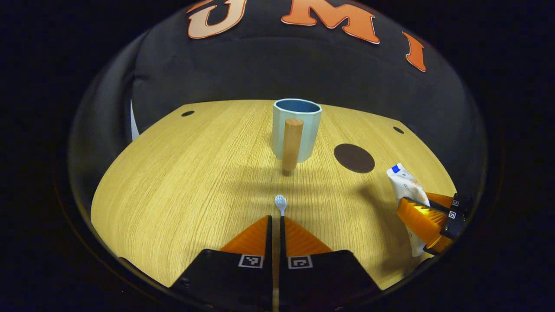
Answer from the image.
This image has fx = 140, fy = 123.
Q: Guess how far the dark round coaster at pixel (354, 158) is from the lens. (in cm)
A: About 25.5 cm.
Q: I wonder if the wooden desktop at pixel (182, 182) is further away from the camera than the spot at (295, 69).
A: no
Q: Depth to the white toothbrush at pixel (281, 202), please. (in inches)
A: Somewhere near 7.0 in.
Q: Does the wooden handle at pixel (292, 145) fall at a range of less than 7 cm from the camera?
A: no
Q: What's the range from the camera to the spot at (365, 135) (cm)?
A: I'd say 33.4 cm.
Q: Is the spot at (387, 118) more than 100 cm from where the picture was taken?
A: no
